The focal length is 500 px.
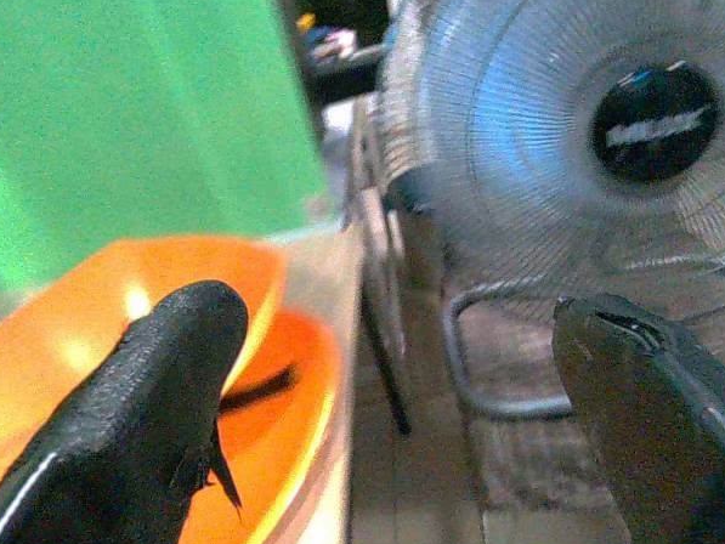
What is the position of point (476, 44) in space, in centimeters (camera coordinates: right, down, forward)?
(8.8, -17.6, 37.9)

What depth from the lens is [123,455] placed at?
0.058 m

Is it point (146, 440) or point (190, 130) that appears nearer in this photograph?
point (146, 440)

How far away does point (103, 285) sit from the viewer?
315 millimetres

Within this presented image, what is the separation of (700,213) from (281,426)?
385mm

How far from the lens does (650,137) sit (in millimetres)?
375

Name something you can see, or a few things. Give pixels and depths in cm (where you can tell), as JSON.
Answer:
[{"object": "dark utensil", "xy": [254, 387], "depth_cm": 26.7}, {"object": "orange plate", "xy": [282, 442]}]

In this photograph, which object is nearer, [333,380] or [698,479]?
[698,479]

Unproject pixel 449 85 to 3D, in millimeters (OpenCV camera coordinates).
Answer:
(71, -152, 401)

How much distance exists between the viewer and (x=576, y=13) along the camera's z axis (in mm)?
353

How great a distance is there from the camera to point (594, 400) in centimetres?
8.5

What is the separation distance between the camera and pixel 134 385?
0.206ft

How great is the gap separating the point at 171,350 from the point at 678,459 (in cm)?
7.0

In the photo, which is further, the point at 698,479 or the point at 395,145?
the point at 395,145

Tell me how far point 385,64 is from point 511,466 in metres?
0.414

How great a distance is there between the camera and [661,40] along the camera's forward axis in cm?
34.7

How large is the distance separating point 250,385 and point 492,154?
27.9cm

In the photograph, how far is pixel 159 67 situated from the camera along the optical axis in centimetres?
33.4
